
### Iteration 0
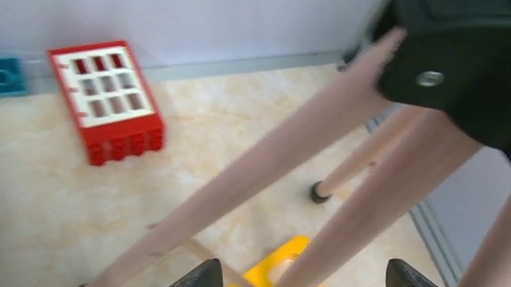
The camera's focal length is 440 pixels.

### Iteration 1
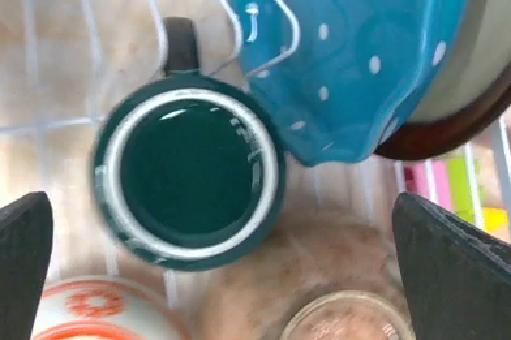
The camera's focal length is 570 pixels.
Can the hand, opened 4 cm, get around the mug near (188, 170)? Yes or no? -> no
